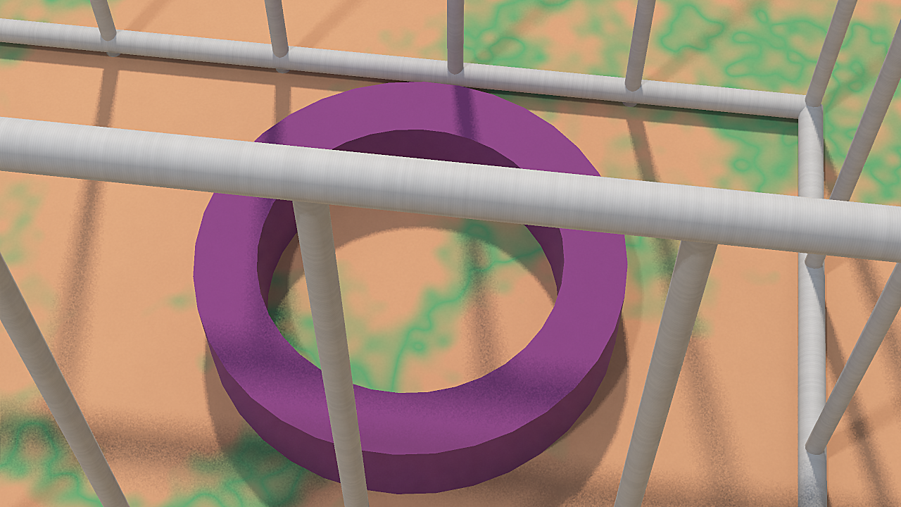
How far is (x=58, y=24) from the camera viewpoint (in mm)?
423

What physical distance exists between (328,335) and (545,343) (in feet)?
0.46

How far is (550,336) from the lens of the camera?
13.85 inches

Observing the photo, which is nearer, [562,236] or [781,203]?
[781,203]

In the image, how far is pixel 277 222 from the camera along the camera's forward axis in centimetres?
38.0

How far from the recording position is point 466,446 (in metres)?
0.34

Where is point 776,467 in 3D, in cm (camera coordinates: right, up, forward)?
(8.0, -5.2, 36.0)

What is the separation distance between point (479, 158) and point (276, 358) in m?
0.08

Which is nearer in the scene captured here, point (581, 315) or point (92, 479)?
point (92, 479)

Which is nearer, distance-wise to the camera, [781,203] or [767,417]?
[781,203]

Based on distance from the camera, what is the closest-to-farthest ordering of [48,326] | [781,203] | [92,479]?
[781,203], [92,479], [48,326]

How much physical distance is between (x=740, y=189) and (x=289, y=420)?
0.14m

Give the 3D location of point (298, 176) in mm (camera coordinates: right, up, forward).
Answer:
(-19, 9, 181)

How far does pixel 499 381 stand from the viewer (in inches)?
13.61

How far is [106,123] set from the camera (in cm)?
41.4

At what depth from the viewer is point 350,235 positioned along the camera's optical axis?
0.40 metres

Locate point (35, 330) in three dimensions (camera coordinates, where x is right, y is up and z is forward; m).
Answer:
(-0.065, -0.012, 0.232)

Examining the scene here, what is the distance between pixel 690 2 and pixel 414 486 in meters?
0.17

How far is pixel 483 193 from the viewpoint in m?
0.18

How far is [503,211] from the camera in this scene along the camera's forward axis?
7.09 inches

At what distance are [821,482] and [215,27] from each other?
0.705ft

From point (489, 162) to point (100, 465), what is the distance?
0.15 metres

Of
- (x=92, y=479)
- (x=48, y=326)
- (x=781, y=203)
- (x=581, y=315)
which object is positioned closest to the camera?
(x=781, y=203)
